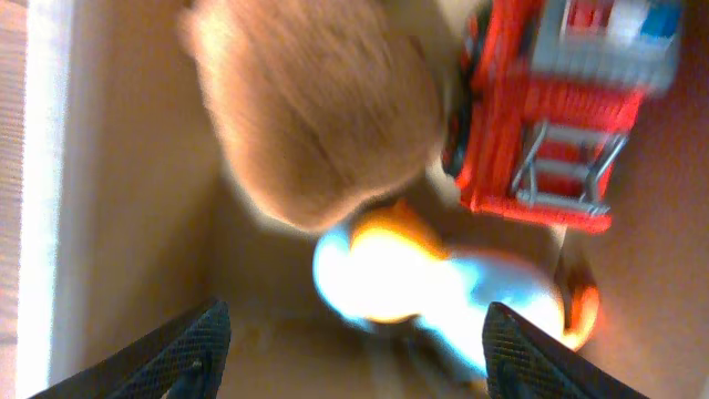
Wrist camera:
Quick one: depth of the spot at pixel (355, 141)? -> 0.106 m.
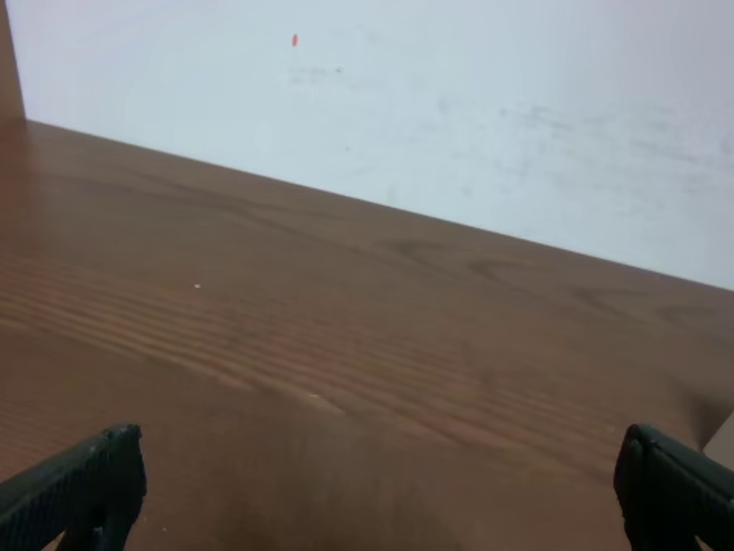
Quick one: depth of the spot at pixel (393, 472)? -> 0.293 m.
